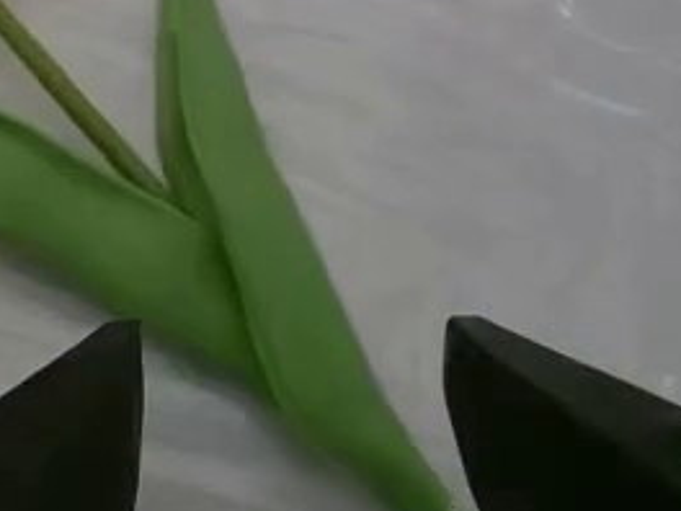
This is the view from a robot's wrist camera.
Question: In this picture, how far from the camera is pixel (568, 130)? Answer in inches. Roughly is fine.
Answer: 7 inches

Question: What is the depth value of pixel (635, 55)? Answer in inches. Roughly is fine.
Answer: 8 inches

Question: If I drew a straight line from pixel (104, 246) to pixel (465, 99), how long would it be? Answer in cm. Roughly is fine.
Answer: 8 centimeters

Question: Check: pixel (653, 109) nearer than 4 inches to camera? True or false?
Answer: false

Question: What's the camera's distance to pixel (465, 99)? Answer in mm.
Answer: 175 millimeters

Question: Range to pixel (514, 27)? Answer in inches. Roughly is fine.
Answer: 7 inches

